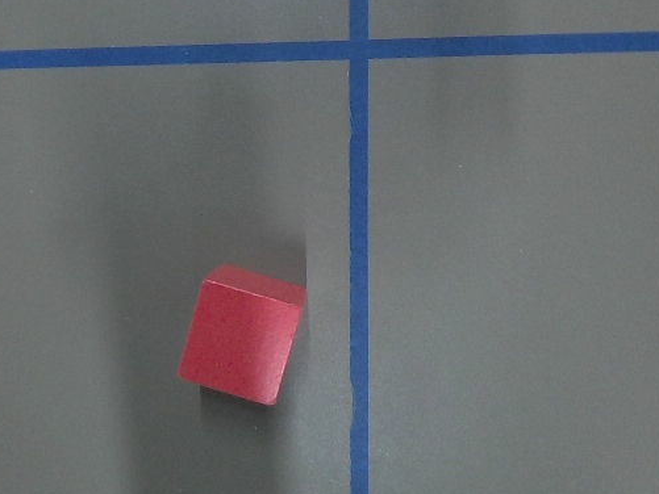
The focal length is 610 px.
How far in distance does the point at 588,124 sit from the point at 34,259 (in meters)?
0.314

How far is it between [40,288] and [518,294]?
268 millimetres

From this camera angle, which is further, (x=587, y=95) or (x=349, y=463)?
(x=349, y=463)

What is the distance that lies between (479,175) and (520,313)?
7.9 centimetres

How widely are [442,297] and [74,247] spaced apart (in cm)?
20.8

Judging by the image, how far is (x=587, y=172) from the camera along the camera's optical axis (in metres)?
0.329

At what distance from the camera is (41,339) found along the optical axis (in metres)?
0.344

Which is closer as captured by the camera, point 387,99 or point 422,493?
point 387,99

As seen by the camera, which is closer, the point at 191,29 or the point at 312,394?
the point at 191,29

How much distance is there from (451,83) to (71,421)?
0.942ft

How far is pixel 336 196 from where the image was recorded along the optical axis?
1.090 ft

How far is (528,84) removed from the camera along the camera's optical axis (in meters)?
0.324

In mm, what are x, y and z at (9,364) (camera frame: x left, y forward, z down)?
(185, 346, 68)

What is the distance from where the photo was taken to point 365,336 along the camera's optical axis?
34.1 centimetres

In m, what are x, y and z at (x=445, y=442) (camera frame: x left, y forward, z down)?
(-0.064, 0.347, 0.109)

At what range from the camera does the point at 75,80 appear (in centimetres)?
32.7

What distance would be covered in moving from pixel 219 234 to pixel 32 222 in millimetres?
107

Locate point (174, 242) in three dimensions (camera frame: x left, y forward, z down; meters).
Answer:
(0.087, 0.337, -0.003)

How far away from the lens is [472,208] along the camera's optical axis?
1.090ft

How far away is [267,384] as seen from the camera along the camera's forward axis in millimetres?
294

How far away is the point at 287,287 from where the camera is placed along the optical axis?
324 millimetres
